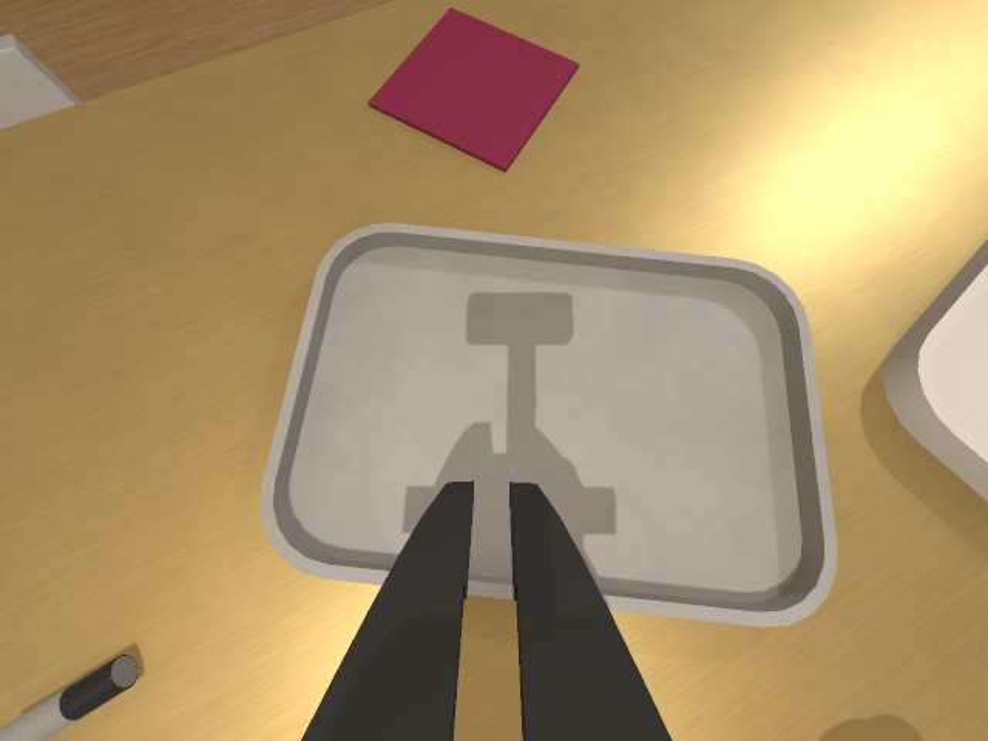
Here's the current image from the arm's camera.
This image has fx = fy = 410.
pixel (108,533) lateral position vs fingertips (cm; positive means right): -19
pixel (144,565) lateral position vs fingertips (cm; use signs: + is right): -17
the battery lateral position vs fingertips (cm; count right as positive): -17
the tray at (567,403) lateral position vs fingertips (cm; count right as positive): 4
